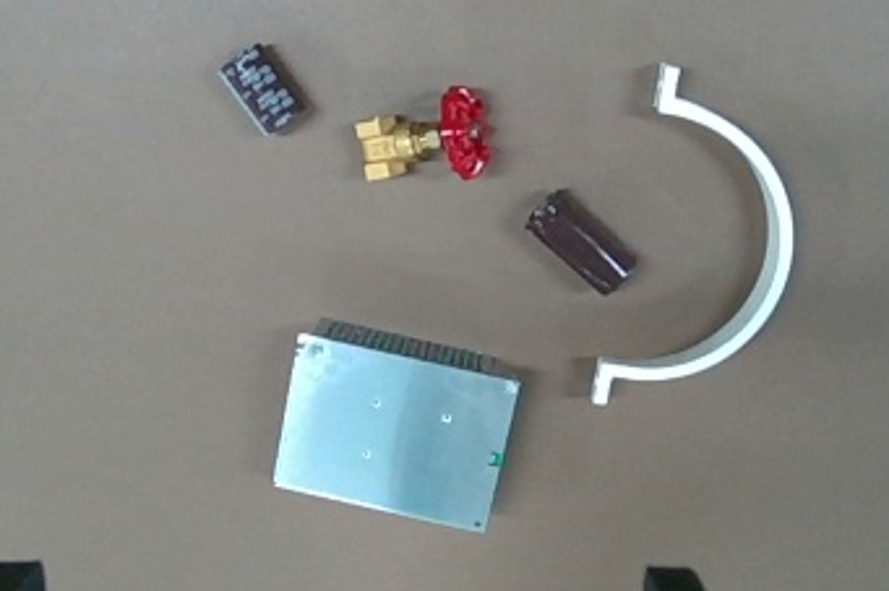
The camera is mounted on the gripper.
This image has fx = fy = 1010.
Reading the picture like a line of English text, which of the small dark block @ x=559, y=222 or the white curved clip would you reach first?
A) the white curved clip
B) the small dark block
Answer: B) the small dark block
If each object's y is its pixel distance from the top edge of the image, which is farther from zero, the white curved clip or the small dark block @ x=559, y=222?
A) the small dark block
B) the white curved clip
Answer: B) the white curved clip
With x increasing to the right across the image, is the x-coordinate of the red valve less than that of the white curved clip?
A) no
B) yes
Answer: B) yes
